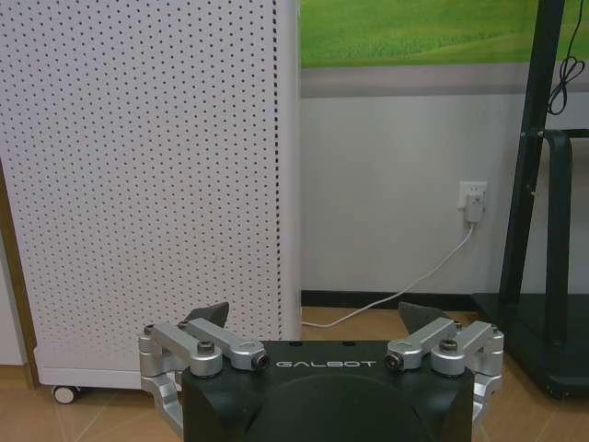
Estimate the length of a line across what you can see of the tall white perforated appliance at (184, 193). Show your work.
Real span: about 54.0 cm
Edge pixels: (8, 194), (297, 193)
Span in the image = sqrt((297 - 8)^2 + (194 - 193)^2) = 289 px
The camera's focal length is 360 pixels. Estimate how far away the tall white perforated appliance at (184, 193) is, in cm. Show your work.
Depth = focal length * real span / span in the image = 360 * 54.0 / 289 = 67.3 cm
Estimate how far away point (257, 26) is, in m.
0.569
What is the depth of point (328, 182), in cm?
114.1
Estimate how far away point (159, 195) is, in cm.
64.8
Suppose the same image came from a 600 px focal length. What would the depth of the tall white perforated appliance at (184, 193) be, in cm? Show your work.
Depth = focal length * real span / span in the image = 600 * 54.0 / 289 = 112.1 cm
